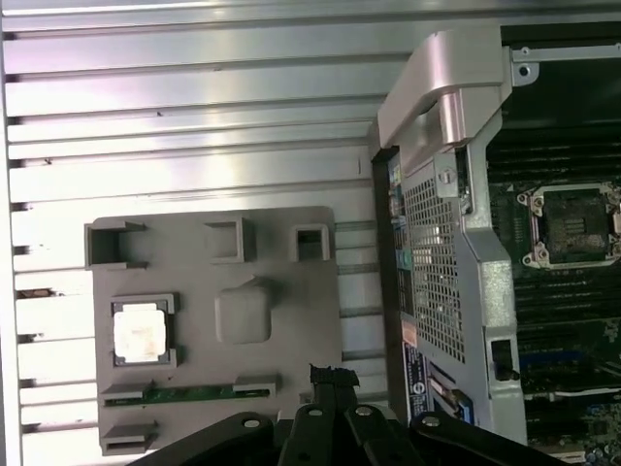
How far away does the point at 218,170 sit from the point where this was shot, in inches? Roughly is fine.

14 in

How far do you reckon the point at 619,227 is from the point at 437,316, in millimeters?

225 mm

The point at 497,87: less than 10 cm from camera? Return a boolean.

false

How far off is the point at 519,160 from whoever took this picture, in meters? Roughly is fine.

0.35 m

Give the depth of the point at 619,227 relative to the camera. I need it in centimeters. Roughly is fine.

34 cm

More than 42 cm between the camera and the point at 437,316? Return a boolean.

false

